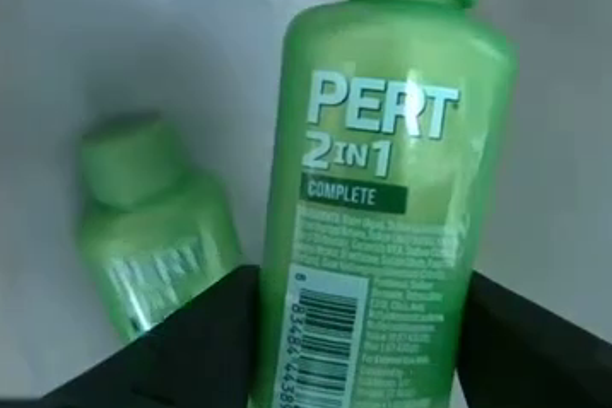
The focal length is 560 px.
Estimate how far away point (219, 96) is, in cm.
14.7
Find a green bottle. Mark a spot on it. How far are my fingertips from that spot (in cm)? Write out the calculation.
Where the fingertips would meet: pixel (354, 289), depth ≈ 10.9 cm
Green bottle: pixel (397, 67), depth ≈ 7.6 cm
Ahead = object depth − fingertip depth = 7.6 − 10.9 = -3.3 cm
Right of the fingertips ≈ 0.3 cm
Down from the fingertips ≈ -3.6 cm
Straight-line distance = √(ahead² + right² + down²) = √((-3.3)² + 0.3² + (-3.6)²) = 4.9 cm
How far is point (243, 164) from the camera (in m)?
0.156
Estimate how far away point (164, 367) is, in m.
0.064
